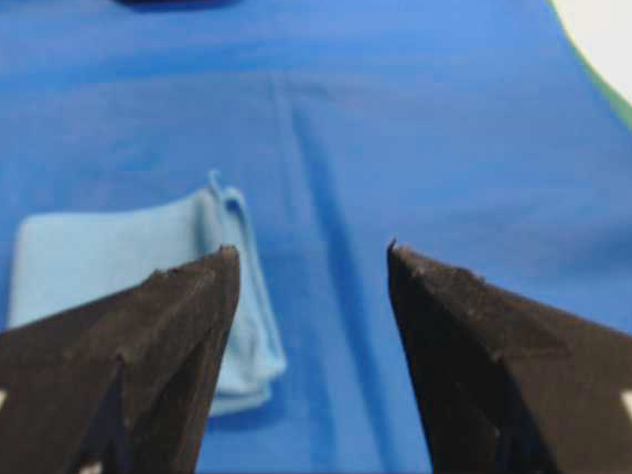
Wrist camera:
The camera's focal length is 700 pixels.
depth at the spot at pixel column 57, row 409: 0.086 m.
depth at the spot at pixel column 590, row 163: 0.509 m.
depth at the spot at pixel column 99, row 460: 0.085 m.
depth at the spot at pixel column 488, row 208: 0.482 m.
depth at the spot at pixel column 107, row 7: 0.646 m.
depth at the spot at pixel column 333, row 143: 0.525 m.
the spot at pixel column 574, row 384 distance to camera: 0.090 m.
